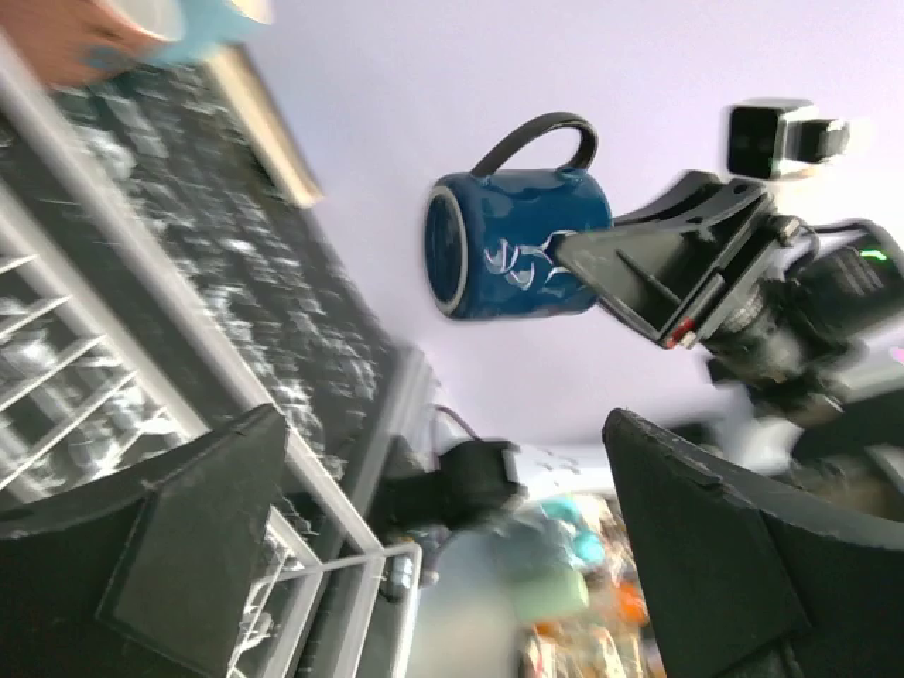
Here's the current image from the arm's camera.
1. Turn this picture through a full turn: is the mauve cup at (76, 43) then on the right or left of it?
Left
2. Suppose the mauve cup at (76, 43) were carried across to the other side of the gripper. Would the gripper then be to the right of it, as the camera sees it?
No
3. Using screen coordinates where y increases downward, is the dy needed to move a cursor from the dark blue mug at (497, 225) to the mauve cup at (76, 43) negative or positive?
Negative
